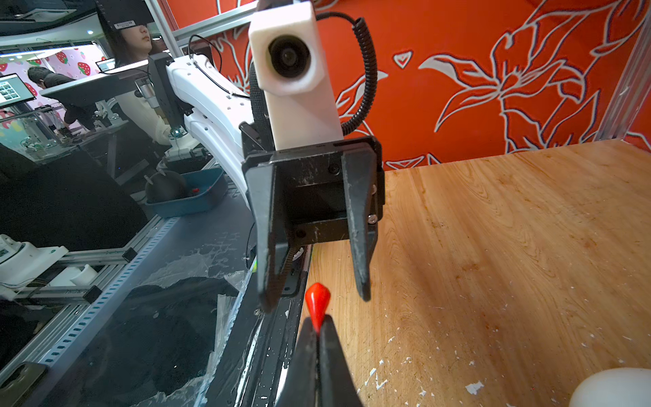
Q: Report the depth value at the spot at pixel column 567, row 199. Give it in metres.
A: 0.443 m from the camera.
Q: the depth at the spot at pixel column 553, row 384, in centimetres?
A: The spot at pixel column 553, row 384 sits about 25.5 cm away.
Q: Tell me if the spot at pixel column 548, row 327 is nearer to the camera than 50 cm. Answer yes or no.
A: yes
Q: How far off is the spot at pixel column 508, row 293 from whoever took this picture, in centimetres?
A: 33.6 cm, roughly.
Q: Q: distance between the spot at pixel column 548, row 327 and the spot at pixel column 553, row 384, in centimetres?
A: Approximately 6.5 cm.
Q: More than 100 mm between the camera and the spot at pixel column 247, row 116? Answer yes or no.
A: yes
